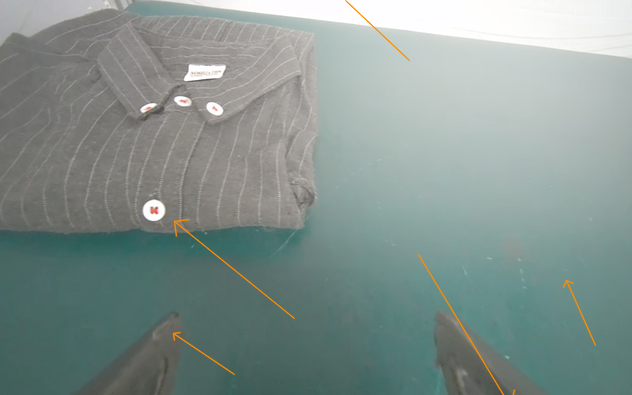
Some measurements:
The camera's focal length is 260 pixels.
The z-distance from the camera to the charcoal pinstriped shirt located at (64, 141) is 15.7 cm.
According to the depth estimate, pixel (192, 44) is 22.6 cm from the camera.
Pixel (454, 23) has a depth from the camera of 34.6 cm.
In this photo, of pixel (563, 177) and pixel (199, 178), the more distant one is pixel (563, 177).
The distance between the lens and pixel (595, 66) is 33.3 cm.
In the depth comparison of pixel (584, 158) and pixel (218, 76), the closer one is pixel (218, 76).
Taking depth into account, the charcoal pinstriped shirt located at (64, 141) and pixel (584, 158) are 41.4 cm apart.
